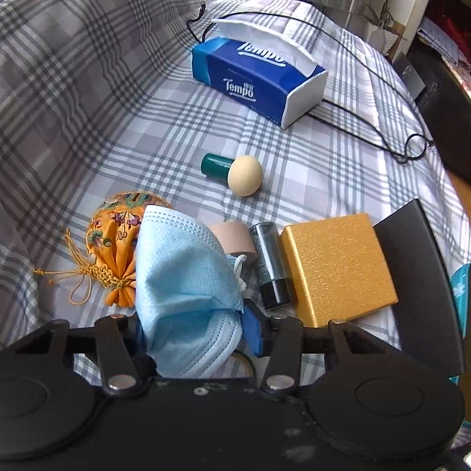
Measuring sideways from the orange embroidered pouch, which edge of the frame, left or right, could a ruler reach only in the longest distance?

right

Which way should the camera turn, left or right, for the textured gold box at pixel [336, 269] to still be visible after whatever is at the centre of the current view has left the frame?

right

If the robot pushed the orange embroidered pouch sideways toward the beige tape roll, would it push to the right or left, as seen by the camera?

right

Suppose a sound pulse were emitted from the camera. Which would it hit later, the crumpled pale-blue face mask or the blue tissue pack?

the blue tissue pack

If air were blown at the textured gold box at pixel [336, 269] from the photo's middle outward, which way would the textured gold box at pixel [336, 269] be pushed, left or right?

right

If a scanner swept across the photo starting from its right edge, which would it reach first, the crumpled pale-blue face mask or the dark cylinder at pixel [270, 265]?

the dark cylinder

